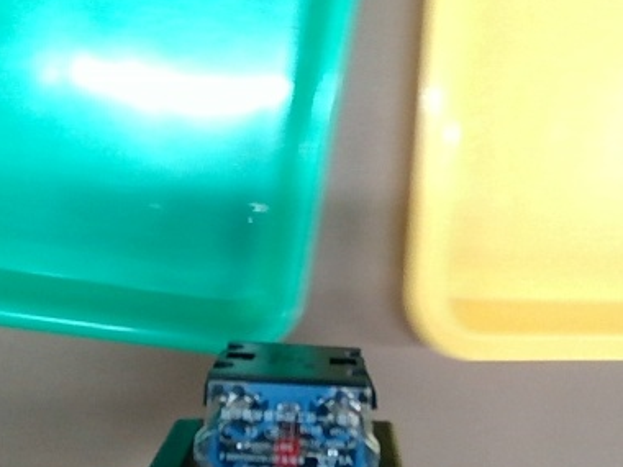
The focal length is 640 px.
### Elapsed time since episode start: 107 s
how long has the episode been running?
107 s

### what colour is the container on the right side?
It's yellow.

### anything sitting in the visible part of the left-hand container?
No, the part in view looks empty.

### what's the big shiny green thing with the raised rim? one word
Tray

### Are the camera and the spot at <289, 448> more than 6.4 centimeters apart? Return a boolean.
True

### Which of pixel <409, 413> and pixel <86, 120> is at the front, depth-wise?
Pretty sure it's pixel <86, 120>.

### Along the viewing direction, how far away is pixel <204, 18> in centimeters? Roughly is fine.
Roughly 30 centimeters from the viewpoint.

